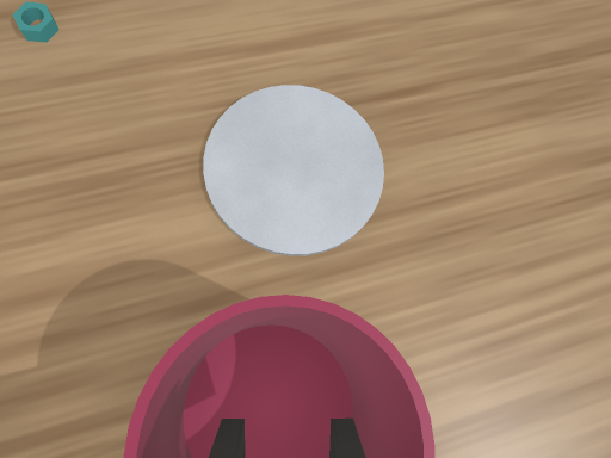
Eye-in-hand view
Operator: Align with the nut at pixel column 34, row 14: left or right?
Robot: Left
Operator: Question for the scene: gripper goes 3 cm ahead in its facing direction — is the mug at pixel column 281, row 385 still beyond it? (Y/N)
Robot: Y
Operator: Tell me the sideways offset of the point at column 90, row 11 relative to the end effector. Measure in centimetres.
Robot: 10.2 cm to the left
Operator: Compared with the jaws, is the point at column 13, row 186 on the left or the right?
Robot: Left
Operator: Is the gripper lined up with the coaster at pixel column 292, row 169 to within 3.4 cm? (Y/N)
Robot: N
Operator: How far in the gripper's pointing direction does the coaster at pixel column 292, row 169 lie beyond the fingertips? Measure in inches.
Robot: Around 4.6 in
